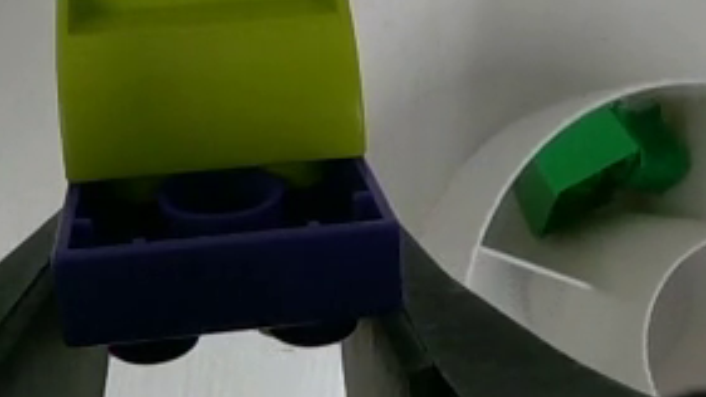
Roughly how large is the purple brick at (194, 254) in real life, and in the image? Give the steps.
Physical size ≈ 3.3 cm
Opposite edges: (53, 268), (398, 235)
Size in pixels = √((398 − 53)² + (268 − 235)²) = 347 px
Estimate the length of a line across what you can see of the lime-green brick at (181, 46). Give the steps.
Physical size ≈ 3.1 cm
Opposite edges: (57, 58), (353, 31)
Size in pixels = √((353 − 57)² + (58 − 31)²) = 297 px
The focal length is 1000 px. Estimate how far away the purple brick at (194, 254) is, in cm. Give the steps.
Depth = focal length × physical size / size in pixels = 1000 × 3.3 / 347 = 9.5 cm
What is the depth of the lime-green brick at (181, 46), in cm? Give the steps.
Depth = focal length × physical size / size in pixels = 1000 × 3.1 / 297 = 10.4 cm
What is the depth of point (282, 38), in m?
0.11
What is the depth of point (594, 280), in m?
0.30
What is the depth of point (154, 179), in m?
0.11
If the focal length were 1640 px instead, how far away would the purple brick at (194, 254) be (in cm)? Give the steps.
Depth = focal length × physical size / size in pixels = 1640 × 3.3 / 347 = 15.6 cm
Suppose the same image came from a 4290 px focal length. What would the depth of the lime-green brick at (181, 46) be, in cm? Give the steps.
Depth = focal length × physical size / size in pixels = 4290 × 3.1 / 297 = 44.8 cm
